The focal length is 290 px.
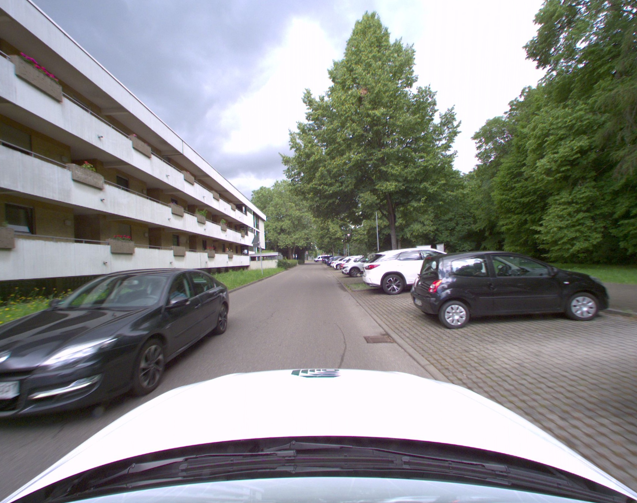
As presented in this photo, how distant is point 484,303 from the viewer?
5763mm

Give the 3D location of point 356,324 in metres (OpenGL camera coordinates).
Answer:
(0.87, -1.70, -6.91)

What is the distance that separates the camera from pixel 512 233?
26389 mm

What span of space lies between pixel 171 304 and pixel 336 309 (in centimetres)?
564

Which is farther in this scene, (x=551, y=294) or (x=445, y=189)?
(x=445, y=189)

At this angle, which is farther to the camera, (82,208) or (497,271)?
(82,208)

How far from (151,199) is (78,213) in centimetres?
355

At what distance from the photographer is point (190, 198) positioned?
23629mm

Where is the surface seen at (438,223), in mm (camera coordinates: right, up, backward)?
(17089, 3944, -42562)

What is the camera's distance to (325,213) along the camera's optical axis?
14432 millimetres

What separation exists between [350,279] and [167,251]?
11758mm

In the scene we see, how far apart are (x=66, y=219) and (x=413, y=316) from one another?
14.5 m

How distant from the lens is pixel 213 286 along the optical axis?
5922 mm

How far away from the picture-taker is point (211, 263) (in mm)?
25425

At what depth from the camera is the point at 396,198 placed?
13.2 m

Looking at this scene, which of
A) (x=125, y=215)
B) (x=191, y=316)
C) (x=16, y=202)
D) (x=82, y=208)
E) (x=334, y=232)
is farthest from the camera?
(x=334, y=232)

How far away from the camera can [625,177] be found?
1289cm

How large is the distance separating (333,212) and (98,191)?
10.6 meters

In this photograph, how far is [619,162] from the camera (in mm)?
13391

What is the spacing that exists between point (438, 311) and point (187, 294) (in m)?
4.84

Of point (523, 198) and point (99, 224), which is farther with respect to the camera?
point (523, 198)

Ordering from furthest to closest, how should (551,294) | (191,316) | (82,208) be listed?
(82,208)
(551,294)
(191,316)

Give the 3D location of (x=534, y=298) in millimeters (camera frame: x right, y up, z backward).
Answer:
(4122, -898, -5706)
